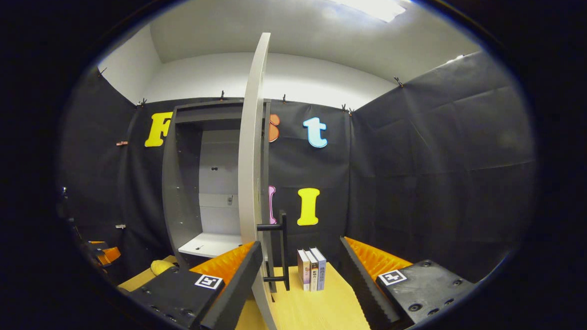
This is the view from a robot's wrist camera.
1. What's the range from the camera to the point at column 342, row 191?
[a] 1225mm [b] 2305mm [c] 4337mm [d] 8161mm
[a]
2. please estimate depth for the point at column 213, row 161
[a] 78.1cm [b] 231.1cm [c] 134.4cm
[a]
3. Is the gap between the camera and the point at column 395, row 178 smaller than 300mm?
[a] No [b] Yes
[a]
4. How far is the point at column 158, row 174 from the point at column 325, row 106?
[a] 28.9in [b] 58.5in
[b]
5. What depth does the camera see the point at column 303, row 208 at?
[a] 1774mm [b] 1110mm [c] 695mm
[b]
